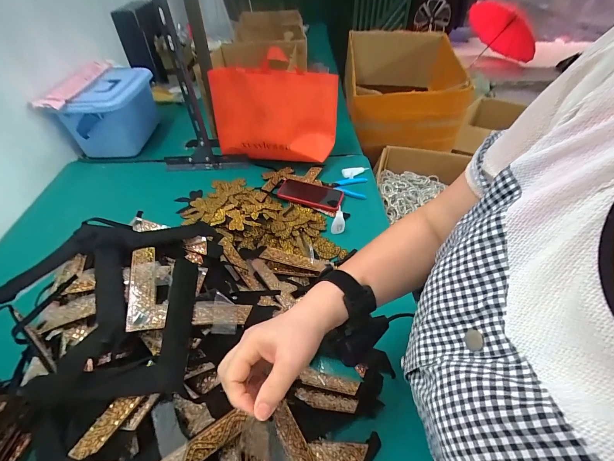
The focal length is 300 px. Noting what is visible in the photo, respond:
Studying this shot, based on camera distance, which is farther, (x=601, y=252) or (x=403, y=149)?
(x=403, y=149)

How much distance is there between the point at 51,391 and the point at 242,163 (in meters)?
0.646

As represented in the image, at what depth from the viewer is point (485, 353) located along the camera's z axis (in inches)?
8.19

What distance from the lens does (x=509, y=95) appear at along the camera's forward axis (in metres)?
2.244

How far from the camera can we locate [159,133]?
1.073 metres

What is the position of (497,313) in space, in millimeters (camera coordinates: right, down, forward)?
(135, 58, 207)

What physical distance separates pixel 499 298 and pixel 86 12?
4.978 ft

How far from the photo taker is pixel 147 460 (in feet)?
1.174

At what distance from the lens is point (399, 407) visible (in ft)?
1.455

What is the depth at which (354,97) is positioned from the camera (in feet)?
3.046

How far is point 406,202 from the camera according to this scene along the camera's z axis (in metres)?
1.005

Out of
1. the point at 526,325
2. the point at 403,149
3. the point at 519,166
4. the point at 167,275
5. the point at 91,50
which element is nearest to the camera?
the point at 526,325

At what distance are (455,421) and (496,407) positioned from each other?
3.2 centimetres

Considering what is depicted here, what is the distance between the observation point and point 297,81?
66.4 centimetres

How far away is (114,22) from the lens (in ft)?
3.528

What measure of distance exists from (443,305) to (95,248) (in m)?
0.450

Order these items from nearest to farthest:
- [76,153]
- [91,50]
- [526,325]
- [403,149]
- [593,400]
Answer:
[593,400] < [526,325] < [76,153] < [403,149] < [91,50]

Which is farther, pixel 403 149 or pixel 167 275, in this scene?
pixel 403 149

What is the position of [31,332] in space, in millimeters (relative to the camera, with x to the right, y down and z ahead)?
(-332, 123, 359)

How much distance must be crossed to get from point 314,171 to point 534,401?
2.297ft

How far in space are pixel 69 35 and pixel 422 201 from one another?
1.477m

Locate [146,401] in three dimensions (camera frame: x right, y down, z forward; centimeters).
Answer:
(-18.5, 19.7, 34.2)
